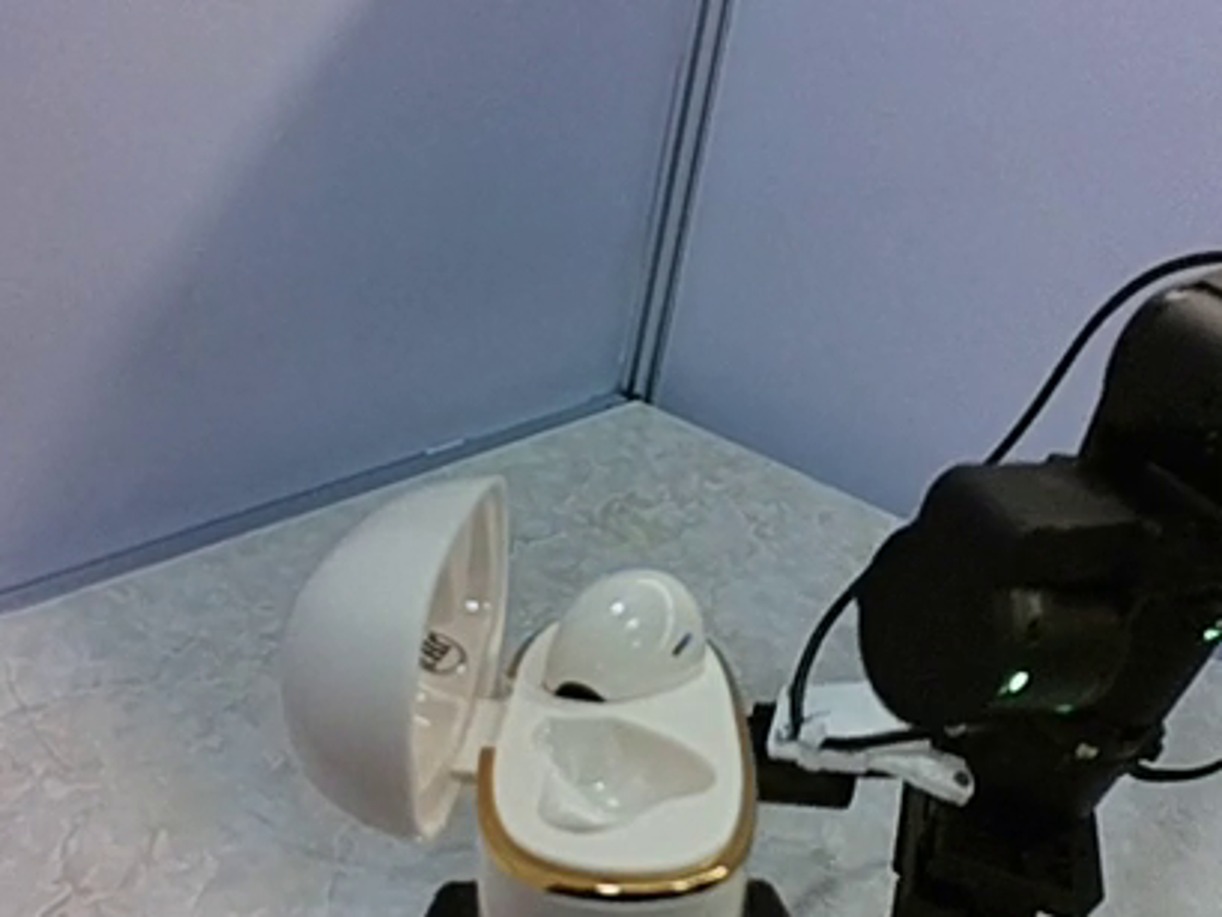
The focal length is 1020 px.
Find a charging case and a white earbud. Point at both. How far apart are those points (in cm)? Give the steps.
Charging case: pixel (613, 804), depth ≈ 7.2 cm
White earbud: pixel (625, 643), depth ≈ 8.4 cm
Difference in the image plane ≈ 1.0 cm
Depth difference = 8.4 − 7.2 = 1.2 cm
Straight-line distance = √(difference in the image plane² + depth difference²) = √(1.0² + 1.2²) = 1.6 cm
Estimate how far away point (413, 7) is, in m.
0.675
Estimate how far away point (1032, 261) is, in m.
0.824
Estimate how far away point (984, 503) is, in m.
0.248
